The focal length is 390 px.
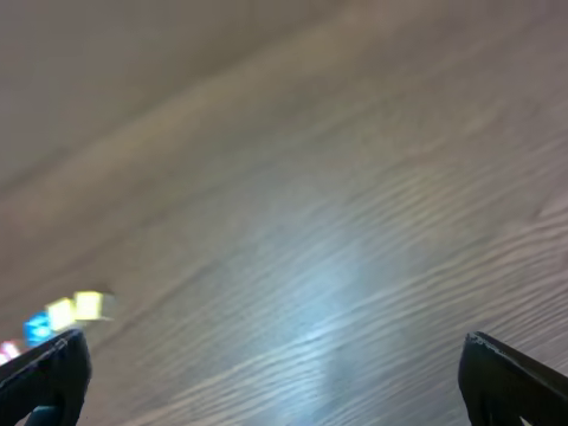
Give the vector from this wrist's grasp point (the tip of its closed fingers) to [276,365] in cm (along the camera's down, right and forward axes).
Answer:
(12.9, -0.5, 31.7)

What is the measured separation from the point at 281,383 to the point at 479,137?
354 mm

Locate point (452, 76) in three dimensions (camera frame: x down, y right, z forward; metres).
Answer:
(-0.169, 0.208, 0.477)

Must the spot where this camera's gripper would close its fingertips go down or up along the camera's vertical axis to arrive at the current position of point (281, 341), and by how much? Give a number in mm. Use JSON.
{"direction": "down", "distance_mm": 105}

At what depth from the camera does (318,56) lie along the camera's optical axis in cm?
52.3

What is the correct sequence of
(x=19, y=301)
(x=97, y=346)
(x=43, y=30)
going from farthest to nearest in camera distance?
(x=19, y=301) → (x=97, y=346) → (x=43, y=30)

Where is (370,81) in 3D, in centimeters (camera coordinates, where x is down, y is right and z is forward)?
(-17.0, 11.2, 49.6)

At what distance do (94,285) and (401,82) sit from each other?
0.468 metres

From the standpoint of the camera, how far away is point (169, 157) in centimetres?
51.7

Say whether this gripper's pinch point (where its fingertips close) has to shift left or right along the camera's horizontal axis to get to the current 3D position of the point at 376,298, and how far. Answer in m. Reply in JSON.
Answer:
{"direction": "right", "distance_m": 0.102}

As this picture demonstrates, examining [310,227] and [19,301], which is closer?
[310,227]

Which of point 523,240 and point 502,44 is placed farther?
point 502,44

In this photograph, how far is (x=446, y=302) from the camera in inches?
15.78

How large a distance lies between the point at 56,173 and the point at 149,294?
24.4cm

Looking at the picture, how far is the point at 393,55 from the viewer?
0.502m

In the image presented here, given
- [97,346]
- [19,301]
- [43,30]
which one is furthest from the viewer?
[19,301]

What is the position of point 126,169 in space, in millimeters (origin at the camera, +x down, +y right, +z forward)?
(-60, -219, 524)

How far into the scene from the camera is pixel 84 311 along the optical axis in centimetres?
43.7

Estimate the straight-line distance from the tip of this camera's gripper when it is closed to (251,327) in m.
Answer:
0.348

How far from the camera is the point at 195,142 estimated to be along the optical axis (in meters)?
0.517

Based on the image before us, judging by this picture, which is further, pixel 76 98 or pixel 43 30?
pixel 76 98

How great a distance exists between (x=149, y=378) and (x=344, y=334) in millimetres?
226

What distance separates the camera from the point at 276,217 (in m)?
0.463

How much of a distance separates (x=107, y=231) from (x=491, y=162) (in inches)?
18.84

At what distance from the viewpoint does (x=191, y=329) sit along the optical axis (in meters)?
0.440

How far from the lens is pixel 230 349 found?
42.5cm

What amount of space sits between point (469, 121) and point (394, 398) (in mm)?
319
